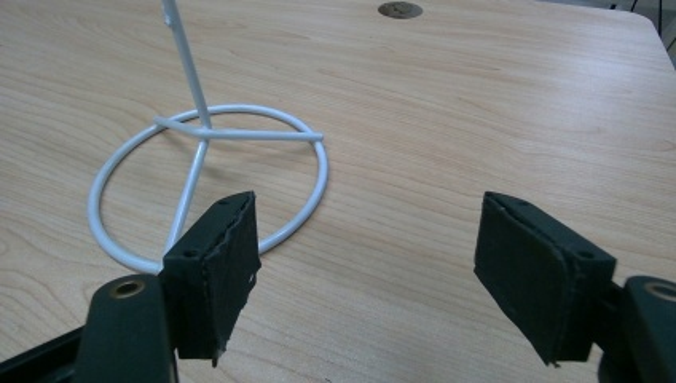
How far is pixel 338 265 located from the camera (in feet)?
0.543

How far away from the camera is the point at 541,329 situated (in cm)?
7.3

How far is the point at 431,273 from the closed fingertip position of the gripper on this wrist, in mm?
69

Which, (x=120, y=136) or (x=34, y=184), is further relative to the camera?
(x=120, y=136)

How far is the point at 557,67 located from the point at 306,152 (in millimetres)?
231

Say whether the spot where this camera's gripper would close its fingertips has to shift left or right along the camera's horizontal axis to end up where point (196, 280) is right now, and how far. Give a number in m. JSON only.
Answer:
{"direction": "left", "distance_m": 0.035}

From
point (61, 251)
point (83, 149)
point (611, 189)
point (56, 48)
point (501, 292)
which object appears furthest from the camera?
point (56, 48)

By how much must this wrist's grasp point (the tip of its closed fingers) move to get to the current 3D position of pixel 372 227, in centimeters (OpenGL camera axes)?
(0.9, -1.2, -6.8)

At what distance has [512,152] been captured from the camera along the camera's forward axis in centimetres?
21.9

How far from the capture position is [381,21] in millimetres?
359

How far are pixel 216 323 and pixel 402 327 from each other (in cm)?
9.7

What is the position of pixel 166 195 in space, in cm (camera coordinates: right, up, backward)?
(-9.8, -0.3, -19.8)

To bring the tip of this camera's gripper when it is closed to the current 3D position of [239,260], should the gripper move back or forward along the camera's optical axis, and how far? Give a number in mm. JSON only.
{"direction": "back", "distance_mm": 30}

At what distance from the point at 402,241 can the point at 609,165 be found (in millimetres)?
144

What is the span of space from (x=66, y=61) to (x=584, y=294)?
1.322 feet

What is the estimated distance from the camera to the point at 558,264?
6.7 centimetres

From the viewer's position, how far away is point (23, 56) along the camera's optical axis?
316 mm

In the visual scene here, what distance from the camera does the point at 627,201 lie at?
0.190 meters

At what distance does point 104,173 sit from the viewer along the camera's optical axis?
0.672ft

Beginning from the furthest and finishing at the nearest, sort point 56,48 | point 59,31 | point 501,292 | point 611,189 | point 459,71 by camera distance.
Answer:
point 59,31 > point 56,48 > point 459,71 > point 611,189 > point 501,292

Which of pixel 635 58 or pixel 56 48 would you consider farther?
pixel 56 48

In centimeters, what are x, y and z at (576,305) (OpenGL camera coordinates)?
(4.6, -2.2, -6.6)

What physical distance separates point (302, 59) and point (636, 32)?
1.068ft

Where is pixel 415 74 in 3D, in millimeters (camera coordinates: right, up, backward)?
(64, 96, -285)

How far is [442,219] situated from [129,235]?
0.537 ft

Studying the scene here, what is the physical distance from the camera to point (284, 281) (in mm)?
160
